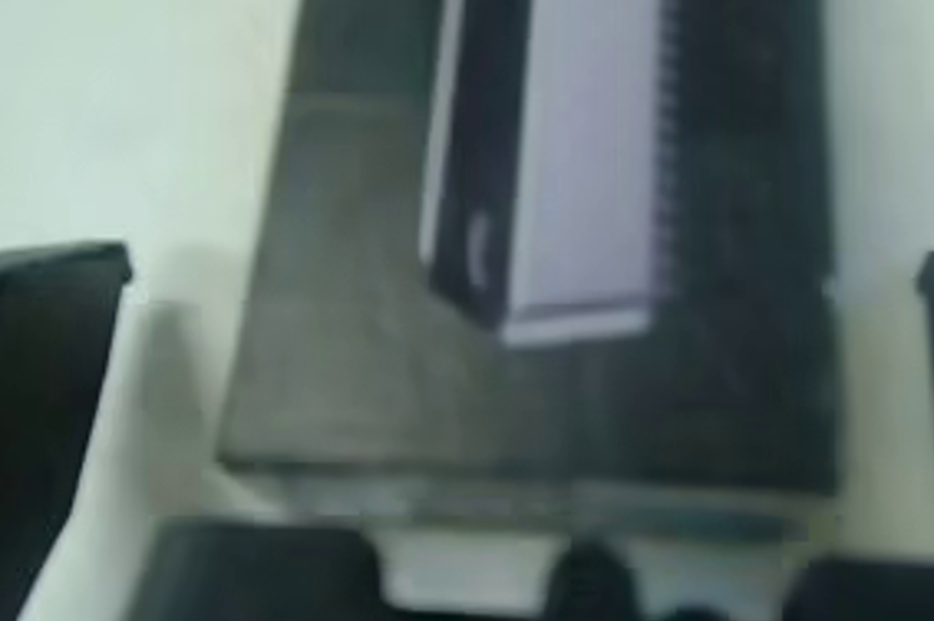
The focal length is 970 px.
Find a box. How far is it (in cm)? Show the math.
Pixel: (539, 289)
Edges: (292, 66), (820, 66)
Size in the image = 820 - 292 = 528 px
Actual size ~ 5.6 cm
Depth = focal length * actual size / size in the image = 970 * 5.6 / 528 = 10.3 cm
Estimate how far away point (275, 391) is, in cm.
9.3
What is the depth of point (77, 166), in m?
0.131
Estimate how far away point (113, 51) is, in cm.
13.8
